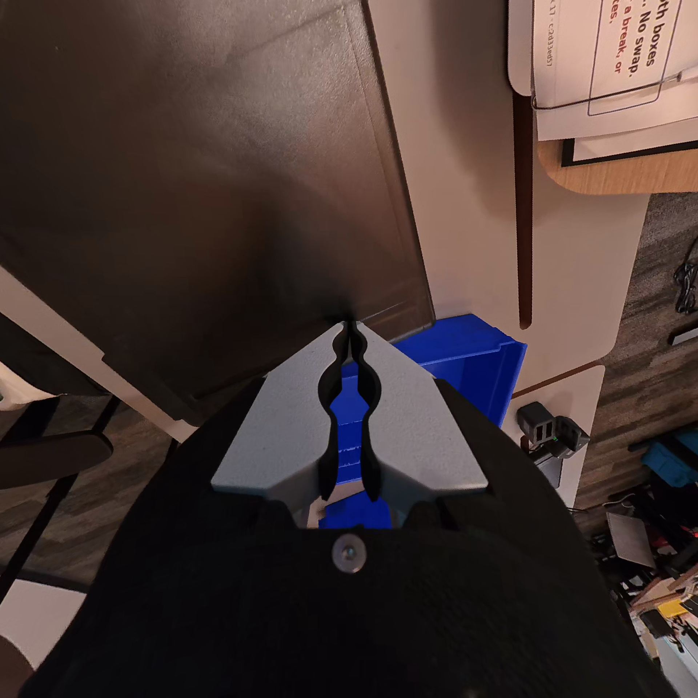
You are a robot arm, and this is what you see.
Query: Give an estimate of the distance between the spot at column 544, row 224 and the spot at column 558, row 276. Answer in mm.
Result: Estimated: 94 mm.
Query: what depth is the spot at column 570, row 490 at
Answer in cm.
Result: About 91.6 cm.
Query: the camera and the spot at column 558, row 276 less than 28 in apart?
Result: yes
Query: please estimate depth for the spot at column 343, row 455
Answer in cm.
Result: I'd estimate 48.4 cm.
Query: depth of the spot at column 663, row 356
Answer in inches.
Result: It's roughly 71.5 in from the lens.
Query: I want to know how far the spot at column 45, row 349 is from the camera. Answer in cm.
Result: Roughly 40.1 cm.
